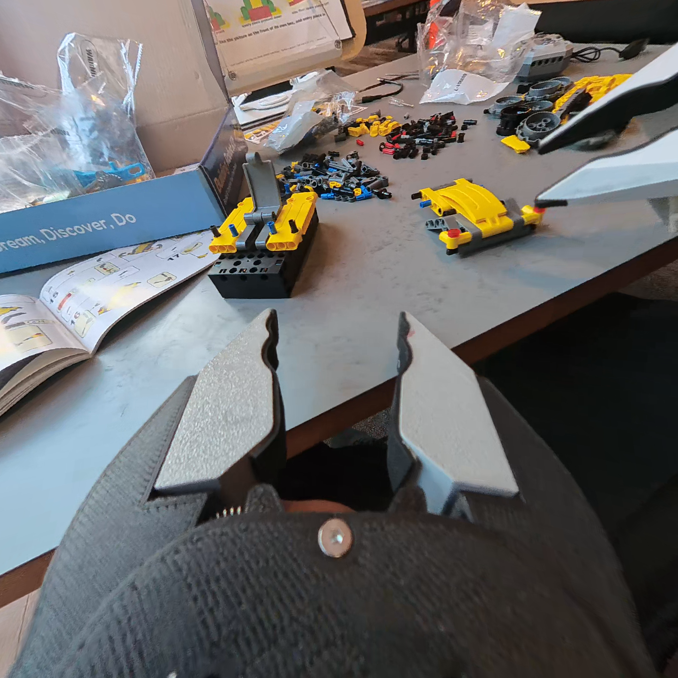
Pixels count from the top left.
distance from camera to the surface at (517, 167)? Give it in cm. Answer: About 27.4 cm.
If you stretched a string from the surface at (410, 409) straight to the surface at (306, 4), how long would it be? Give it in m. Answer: About 0.690 m.
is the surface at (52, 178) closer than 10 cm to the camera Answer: No.
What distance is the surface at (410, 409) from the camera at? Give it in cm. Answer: About 8.0 cm.
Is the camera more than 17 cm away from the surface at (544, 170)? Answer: Yes.
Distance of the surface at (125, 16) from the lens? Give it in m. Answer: About 0.376 m.
